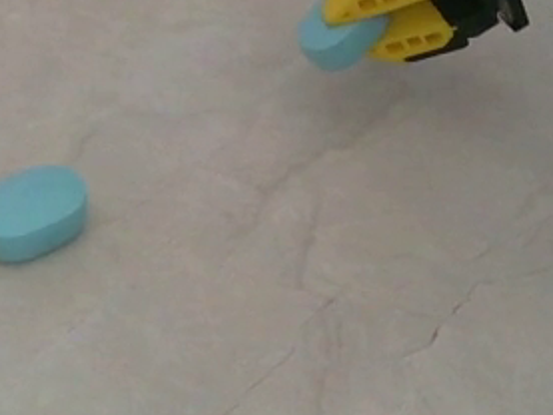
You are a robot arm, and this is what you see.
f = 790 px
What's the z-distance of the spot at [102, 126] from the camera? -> 46.6 cm
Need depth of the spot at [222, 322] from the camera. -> 38.4 cm
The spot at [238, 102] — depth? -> 50.0 cm
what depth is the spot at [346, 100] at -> 51.8 cm
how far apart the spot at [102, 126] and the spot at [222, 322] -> 15.4 cm
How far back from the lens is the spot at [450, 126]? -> 51.6 cm
